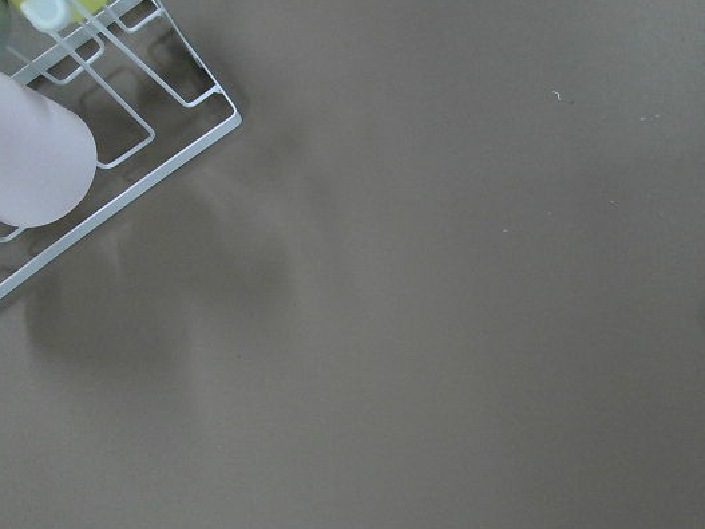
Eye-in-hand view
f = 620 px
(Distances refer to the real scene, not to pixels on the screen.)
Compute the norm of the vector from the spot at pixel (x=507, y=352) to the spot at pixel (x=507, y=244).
~73mm
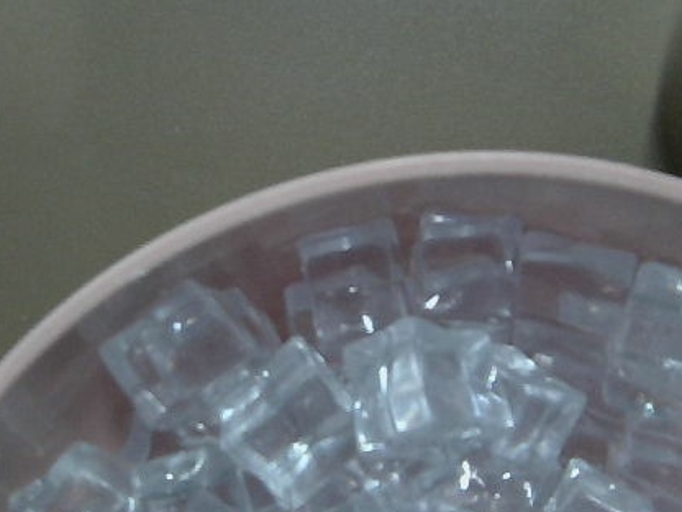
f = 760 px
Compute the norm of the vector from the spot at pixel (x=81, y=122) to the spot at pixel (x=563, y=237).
~129mm
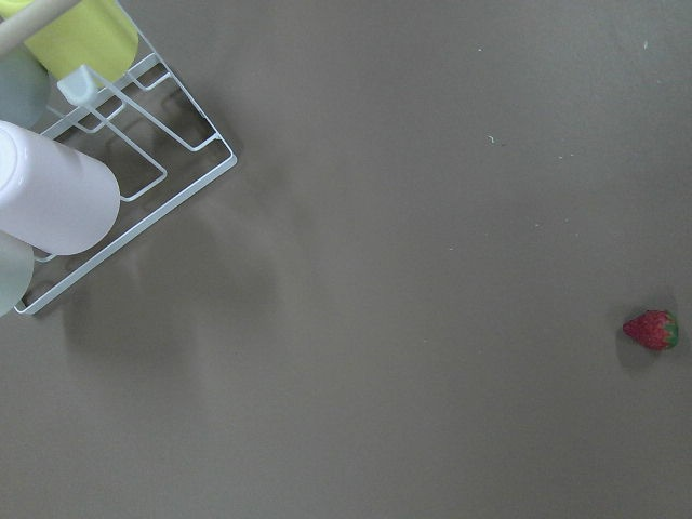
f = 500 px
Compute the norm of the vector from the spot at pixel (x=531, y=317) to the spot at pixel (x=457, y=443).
~117mm
